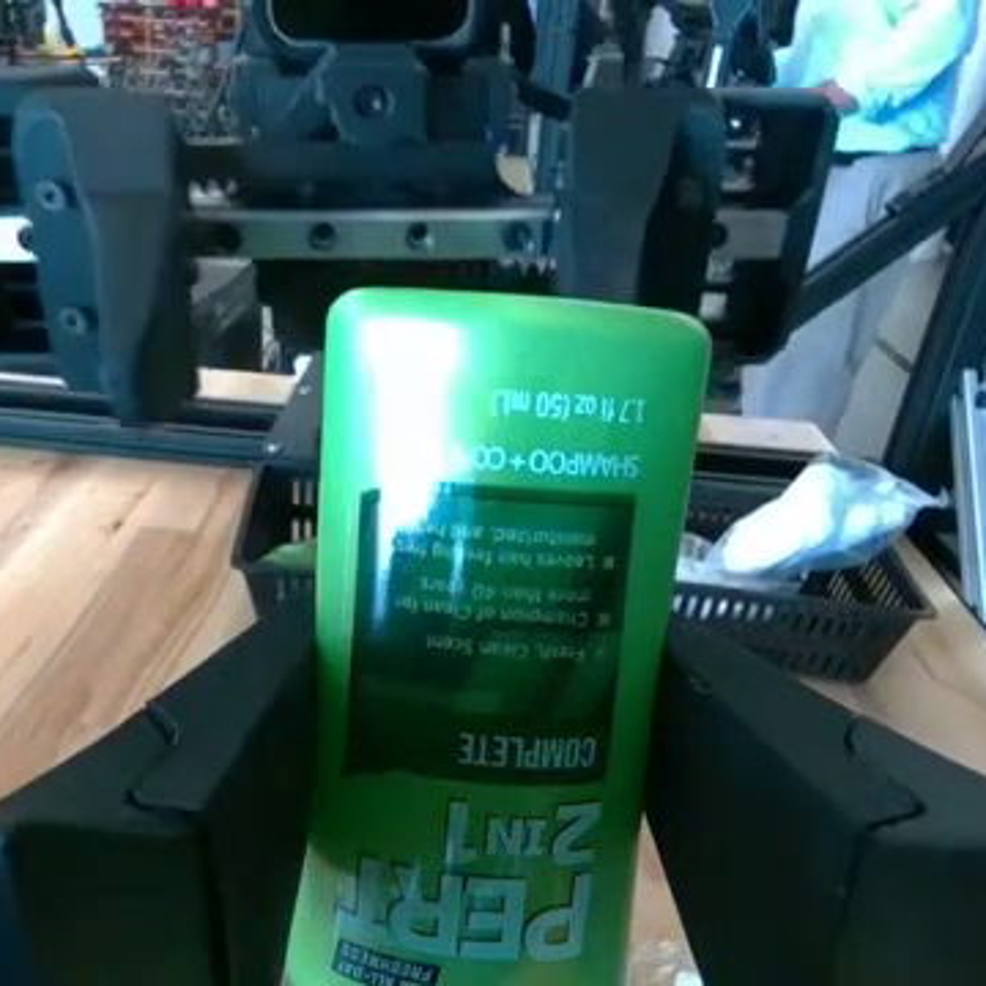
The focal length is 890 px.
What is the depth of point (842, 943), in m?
0.062
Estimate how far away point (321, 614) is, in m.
0.094
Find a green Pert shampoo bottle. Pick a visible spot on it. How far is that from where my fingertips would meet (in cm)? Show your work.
Where the fingertips would meet: pixel (471, 654), depth ≈ 11.0 cm
Green Pert shampoo bottle: pixel (508, 631), depth ≈ 8.7 cm
Ahead = object depth − fingertip depth = 8.7 − 11.0 = -2.3 cm
Right of the fingertips ≈ 0.2 cm
Down from the fingertips ≈ -0.6 cm
Total distance = √(ahead² + right² + down²) = √((-2.3)² + 0.2² + (-0.6)²) = 2.4 cm
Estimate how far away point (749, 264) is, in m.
0.189
